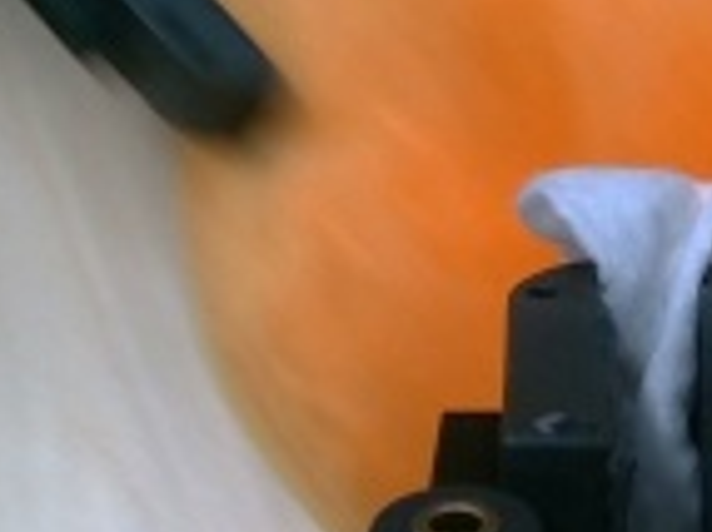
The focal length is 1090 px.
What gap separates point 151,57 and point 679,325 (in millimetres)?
72

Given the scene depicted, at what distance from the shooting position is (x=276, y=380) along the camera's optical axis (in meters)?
0.12

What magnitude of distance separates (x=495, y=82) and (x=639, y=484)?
53 mm

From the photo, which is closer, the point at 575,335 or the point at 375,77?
the point at 575,335

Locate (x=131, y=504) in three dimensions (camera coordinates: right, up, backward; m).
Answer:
(-0.037, -0.041, -0.196)

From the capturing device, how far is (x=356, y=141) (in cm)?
12.9

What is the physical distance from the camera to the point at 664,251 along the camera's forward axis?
0.10 m

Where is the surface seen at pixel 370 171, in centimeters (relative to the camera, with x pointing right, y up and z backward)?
(0.2, 1.1, -12.2)

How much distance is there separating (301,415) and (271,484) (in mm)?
82

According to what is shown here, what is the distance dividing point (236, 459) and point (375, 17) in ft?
0.30

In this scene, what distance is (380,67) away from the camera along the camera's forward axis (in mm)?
135

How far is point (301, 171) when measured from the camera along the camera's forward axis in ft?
0.44

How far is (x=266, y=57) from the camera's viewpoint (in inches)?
5.29

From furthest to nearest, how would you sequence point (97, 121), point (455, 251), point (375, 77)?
1. point (97, 121)
2. point (375, 77)
3. point (455, 251)

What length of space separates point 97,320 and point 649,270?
145 mm

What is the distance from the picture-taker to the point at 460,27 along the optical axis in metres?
0.13

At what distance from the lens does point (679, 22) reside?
0.11m

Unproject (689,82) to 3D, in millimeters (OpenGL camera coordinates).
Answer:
(32, 18, -101)

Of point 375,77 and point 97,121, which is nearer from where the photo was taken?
point 375,77

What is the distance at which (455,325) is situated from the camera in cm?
10.5

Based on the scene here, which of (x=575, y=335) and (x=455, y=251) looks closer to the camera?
(x=575, y=335)

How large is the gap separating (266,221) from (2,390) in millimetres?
101

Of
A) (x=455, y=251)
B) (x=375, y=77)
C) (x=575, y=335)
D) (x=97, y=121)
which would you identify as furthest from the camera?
(x=97, y=121)
